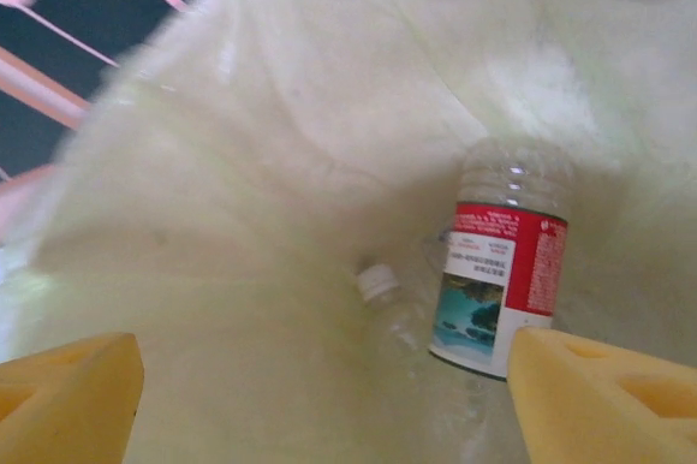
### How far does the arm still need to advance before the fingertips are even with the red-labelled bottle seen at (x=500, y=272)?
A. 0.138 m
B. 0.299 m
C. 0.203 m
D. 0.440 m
A

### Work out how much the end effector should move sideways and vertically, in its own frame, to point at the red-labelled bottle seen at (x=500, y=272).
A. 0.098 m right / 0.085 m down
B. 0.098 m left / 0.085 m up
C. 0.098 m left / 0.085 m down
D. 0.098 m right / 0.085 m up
A

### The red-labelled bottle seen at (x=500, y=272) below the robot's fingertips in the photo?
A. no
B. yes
A

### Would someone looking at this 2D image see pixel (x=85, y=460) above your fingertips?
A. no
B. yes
A

